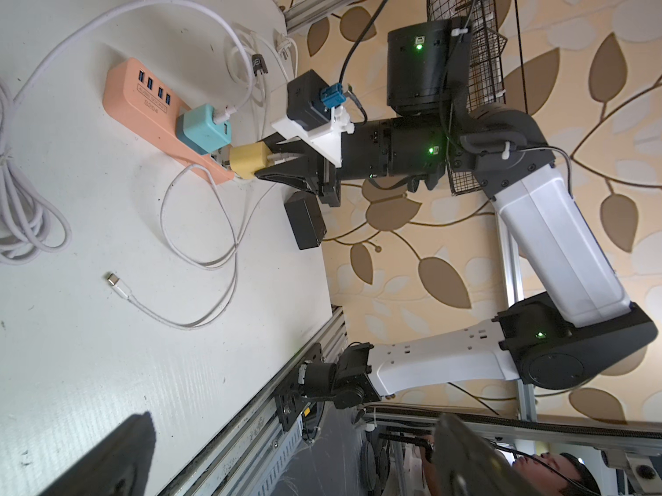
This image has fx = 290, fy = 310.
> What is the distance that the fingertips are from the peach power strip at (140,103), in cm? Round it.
30 cm.
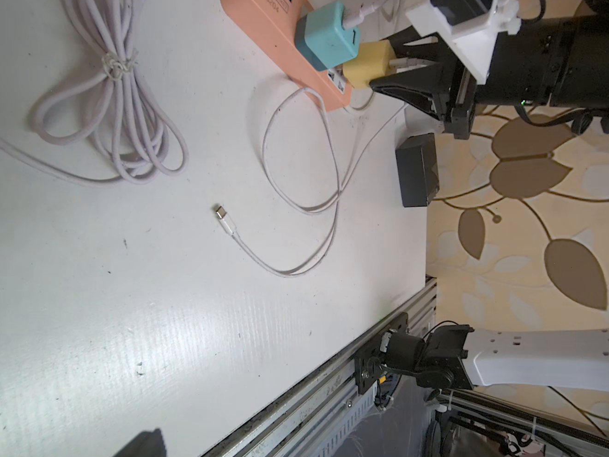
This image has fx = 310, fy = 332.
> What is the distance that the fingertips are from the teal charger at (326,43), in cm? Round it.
30 cm.
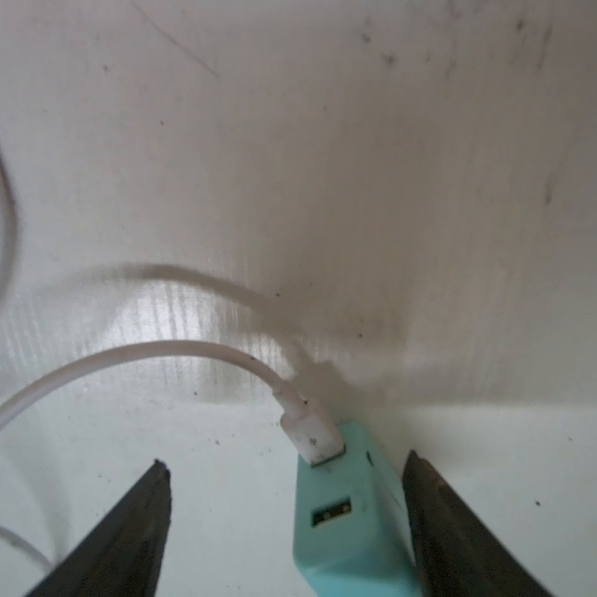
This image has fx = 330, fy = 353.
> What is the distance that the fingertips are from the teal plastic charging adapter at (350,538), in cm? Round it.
2 cm.
